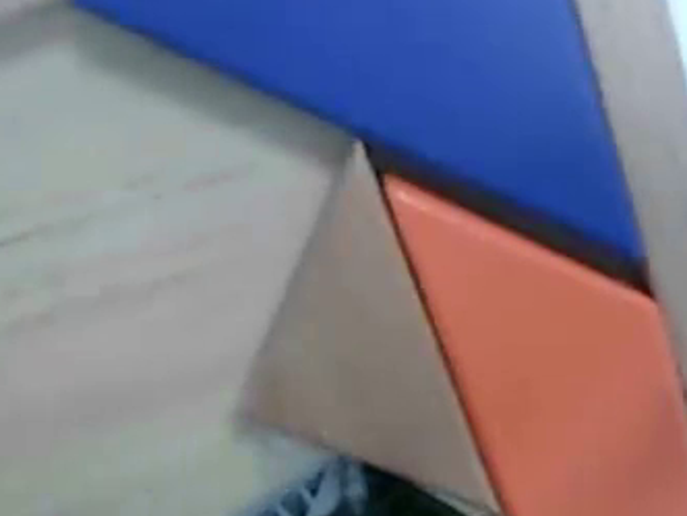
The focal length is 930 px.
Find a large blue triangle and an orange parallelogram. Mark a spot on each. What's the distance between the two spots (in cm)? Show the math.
Large blue triangle: pixel (419, 13), depth ≈ 9.6 cm
Orange parallelogram: pixel (574, 407), depth ≈ 10.9 cm
Difference in the image plane ≈ 4.5 cm
Depth difference = 10.9 - 9.6 = 1.3 cm
Total distance = √(difference in the image plane² + depth difference²) = √(4.5² + 1.3²) = 4.7 cm
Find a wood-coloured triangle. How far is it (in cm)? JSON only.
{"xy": [356, 363], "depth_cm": 10.6}
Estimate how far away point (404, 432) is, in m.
0.11
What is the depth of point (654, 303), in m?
0.11
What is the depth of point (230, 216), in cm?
10.9
